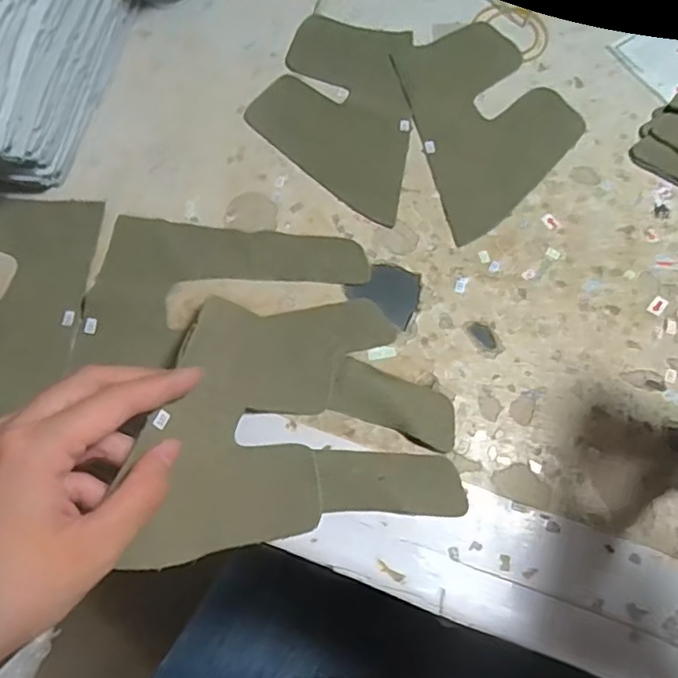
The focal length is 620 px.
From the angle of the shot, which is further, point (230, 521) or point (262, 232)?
point (262, 232)

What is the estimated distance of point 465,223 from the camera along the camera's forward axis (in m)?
0.36

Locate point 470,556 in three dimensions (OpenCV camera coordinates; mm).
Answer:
(63, 104, 296)

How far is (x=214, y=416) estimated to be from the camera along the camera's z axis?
0.981ft

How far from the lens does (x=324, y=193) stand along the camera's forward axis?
0.36 m

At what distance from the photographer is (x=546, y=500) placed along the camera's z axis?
0.999 ft

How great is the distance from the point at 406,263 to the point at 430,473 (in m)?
0.12

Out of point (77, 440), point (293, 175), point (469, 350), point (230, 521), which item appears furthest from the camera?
point (293, 175)

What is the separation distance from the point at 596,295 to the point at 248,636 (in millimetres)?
345

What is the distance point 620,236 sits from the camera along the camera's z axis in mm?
355

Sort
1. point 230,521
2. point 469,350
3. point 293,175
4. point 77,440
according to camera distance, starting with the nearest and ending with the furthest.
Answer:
point 77,440, point 230,521, point 469,350, point 293,175

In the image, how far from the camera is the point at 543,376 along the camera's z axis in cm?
32.7

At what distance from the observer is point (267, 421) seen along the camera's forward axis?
31.5 centimetres

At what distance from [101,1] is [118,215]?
123mm

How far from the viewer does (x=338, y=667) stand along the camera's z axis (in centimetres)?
45.3

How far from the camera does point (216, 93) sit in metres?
0.39

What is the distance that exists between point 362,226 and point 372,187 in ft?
0.09

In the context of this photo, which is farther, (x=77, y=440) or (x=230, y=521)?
(x=230, y=521)

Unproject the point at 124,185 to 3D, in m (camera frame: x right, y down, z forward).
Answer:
(-0.127, -0.091, 0.365)

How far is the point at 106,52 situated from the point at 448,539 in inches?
13.70

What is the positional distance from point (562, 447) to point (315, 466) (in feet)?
0.41

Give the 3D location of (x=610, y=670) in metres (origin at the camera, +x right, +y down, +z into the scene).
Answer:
(0.123, 0.150, 0.280)
